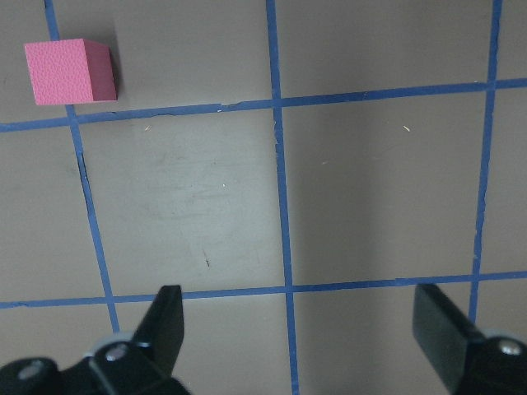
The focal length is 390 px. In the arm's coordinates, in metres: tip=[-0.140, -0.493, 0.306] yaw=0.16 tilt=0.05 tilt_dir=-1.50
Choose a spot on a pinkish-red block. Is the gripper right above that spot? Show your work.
Pinkish-red block: at (70, 70)
Where the gripper would land: (287, 163)
Gap right in the image ≈ -0.209 m
Gap up in the image ≈ 0.104 m
Image right, in the arm's axes = (cos(yaw), sin(yaw)) = (cos(0.16), sin(0.16)) = (0.987, 0.159)
Image up, in the arm's axes = (-sin(yaw), cos(yaw)) = (-0.159, 0.987)
Move = gap right × image right + gap up × image up = -0.209 × (0.987, 0.159) + 0.104 × (-0.159, 0.987) = (-0.223, 0.069) m
New position = tip + move = (-0.140, -0.493) + (-0.223, 0.069) = (-0.363, -0.424) m
Distance to move = √((-0.223)² + 0.069²) = 0.233 m
Lined up (within 0.02 m)? 0.233 ≥ 0.02, so no
